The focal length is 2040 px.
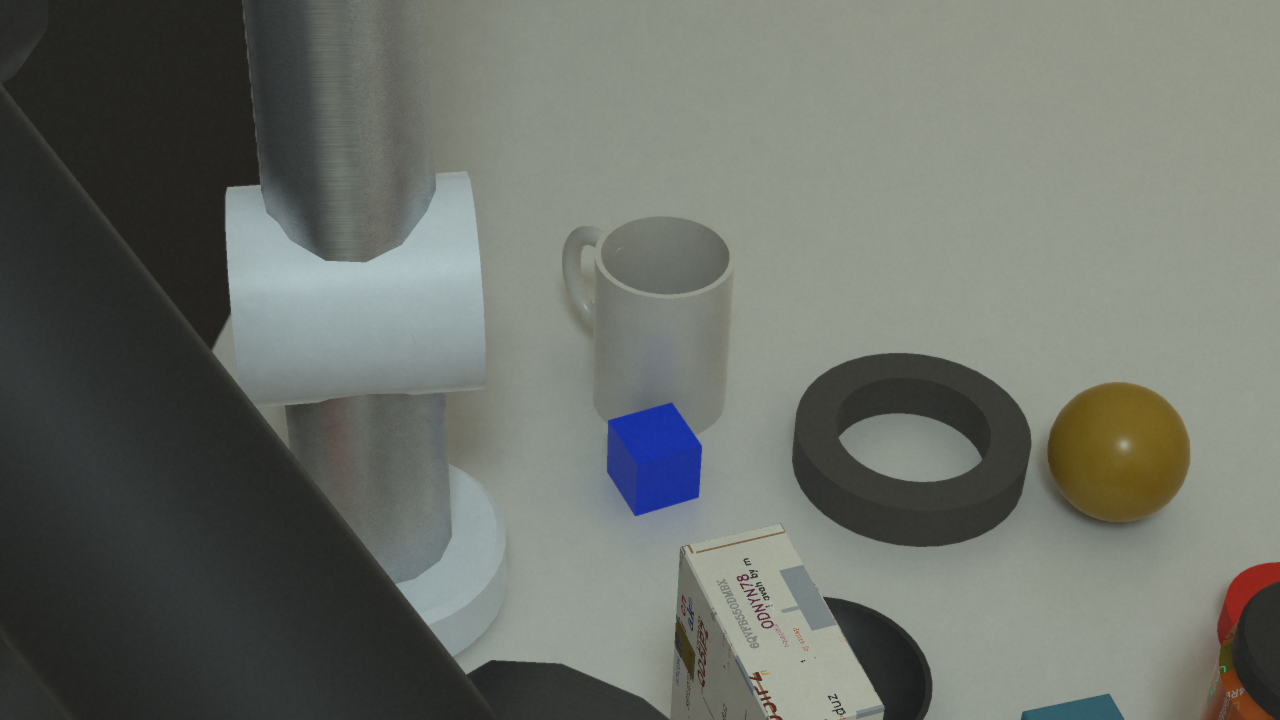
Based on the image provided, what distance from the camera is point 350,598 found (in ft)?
1.34

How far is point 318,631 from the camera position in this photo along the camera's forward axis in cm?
39.9

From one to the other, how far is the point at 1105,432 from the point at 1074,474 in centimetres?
2.5

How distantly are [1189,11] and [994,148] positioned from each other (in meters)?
0.23

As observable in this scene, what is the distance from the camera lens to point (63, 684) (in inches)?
15.75

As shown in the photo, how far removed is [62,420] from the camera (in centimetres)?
38.8

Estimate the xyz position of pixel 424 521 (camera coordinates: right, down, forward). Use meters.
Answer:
(-0.093, 0.070, 0.881)

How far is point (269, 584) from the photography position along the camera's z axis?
1.302ft

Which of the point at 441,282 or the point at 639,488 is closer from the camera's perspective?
the point at 441,282

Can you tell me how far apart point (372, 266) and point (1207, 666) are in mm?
419

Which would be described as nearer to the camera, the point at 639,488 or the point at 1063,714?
the point at 1063,714

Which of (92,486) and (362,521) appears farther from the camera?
(362,521)

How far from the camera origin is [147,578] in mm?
389

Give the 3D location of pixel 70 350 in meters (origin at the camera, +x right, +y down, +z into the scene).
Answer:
(-0.109, -0.002, 0.391)

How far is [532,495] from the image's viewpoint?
38.90 inches

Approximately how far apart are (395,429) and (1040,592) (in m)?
0.32

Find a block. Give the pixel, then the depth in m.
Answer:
[654, 459], 0.960 m

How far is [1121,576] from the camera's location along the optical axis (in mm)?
957
